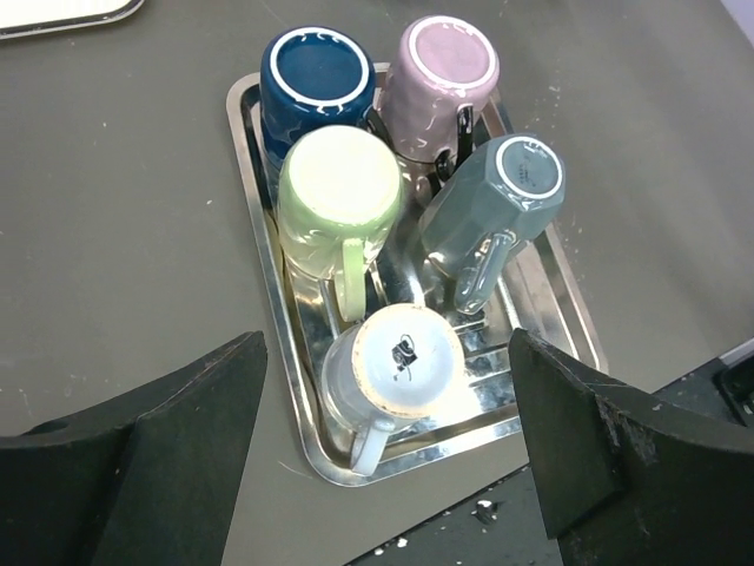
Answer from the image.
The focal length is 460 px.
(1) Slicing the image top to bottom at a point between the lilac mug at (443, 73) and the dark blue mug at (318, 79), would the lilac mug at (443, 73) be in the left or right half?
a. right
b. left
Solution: a
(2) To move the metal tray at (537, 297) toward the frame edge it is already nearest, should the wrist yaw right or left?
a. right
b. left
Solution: b
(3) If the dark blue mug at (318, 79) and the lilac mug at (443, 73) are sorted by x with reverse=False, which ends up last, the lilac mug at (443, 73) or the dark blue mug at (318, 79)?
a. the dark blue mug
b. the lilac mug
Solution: b
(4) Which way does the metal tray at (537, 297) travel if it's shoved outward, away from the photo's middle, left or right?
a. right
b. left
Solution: a
